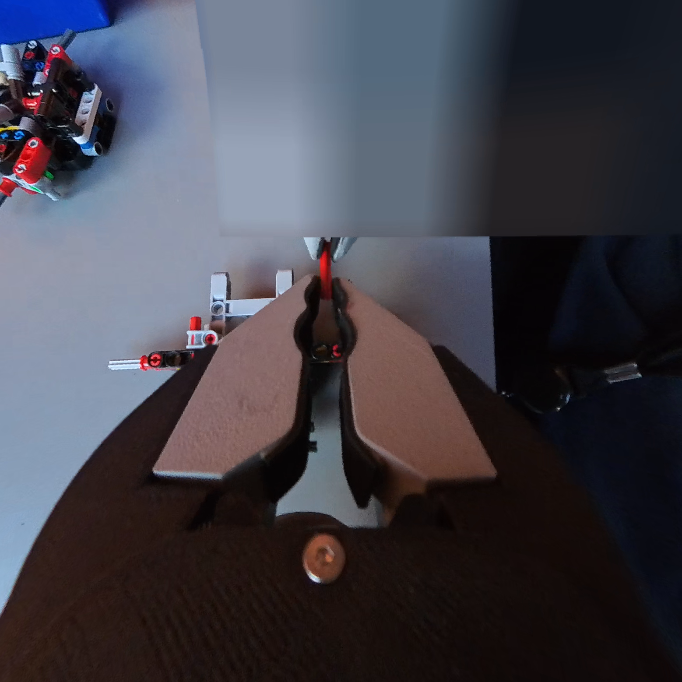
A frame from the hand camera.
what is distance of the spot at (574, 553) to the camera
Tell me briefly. The depth is 0.058 m.
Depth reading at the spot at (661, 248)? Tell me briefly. Estimated at 0.185 m.
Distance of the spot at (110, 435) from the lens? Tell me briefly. Around 0.072 m.
